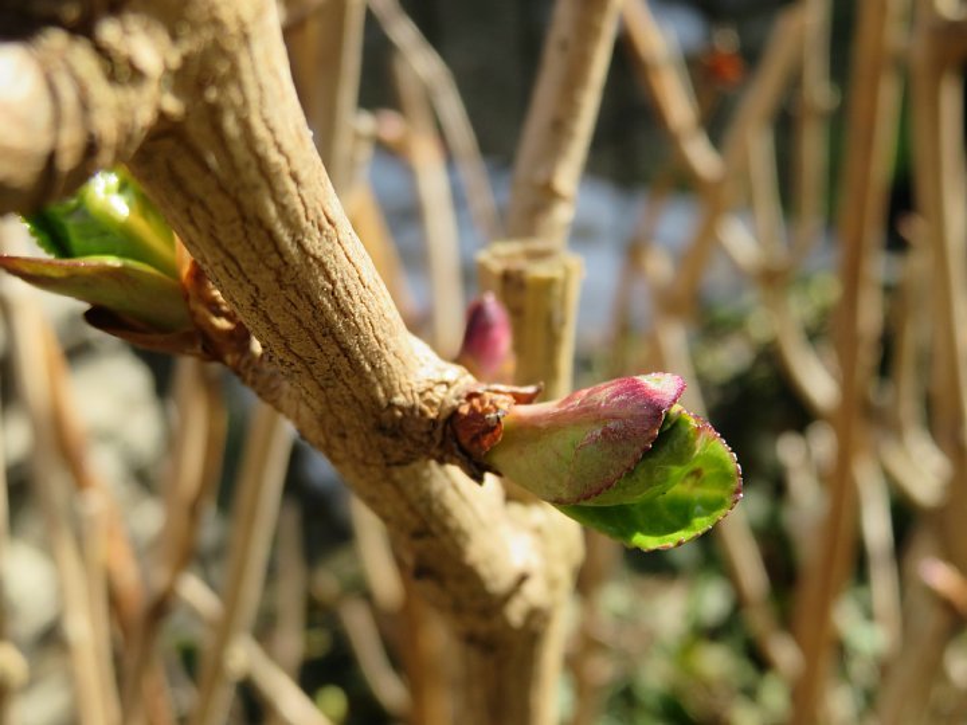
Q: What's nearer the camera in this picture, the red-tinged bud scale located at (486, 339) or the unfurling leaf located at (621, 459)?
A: The nearer one is the unfurling leaf.
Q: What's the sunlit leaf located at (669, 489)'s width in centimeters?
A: My estimate is 0.9 cm.
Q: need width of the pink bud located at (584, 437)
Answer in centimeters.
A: It's about 0.8 cm across.
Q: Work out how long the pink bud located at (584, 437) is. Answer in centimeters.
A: Maybe 1.7 cm.
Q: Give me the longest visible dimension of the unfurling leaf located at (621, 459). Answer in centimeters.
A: 2.1 cm, roughly.
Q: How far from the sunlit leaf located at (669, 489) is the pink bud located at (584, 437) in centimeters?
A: About 1.1 cm.
